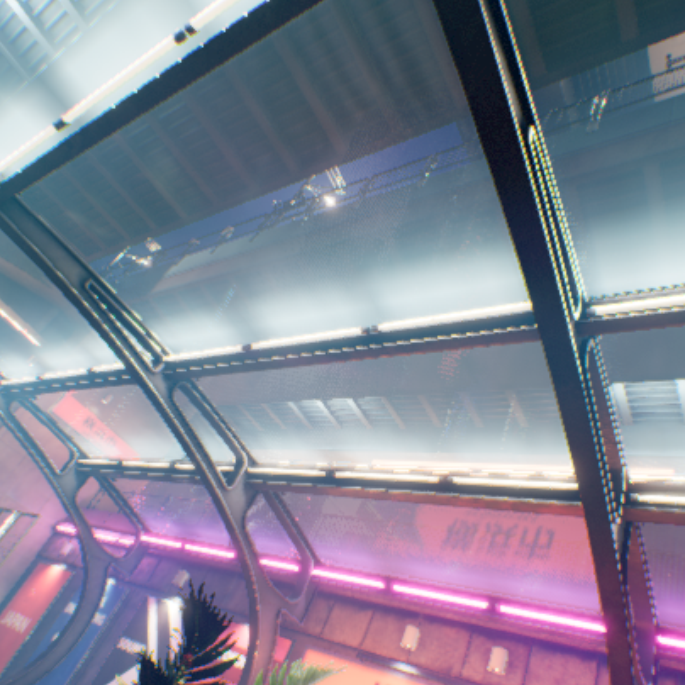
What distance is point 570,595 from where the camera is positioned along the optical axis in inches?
393

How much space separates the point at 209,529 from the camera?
16926 millimetres

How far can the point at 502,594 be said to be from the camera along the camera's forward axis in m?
10.7

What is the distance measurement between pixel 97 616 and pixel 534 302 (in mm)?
17144

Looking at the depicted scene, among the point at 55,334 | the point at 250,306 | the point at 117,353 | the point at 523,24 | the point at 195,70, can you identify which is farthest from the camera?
the point at 55,334

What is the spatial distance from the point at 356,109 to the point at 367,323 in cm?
734

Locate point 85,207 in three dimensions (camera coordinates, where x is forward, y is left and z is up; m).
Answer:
(22.08, 9.93, 5.01)

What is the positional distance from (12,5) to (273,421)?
18.2m

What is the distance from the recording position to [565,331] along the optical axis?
17.0 feet

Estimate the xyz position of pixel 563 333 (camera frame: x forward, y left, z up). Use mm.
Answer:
(5210, -2115, 55)

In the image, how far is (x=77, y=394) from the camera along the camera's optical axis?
915 inches

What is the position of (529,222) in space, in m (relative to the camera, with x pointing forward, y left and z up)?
(4.77, -1.59, 0.98)

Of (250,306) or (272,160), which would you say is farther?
(250,306)

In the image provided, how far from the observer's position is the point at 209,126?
16.5m

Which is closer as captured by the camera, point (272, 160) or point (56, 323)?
point (272, 160)

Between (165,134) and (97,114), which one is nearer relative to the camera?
(97,114)

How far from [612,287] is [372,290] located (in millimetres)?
7380

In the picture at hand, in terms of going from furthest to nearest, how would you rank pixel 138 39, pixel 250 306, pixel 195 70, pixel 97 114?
1. pixel 250 306
2. pixel 97 114
3. pixel 138 39
4. pixel 195 70

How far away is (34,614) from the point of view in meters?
17.9

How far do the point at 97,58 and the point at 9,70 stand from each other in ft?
18.8

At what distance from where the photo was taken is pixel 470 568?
37.6 ft

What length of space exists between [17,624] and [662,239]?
23089 mm

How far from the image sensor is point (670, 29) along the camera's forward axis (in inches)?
430
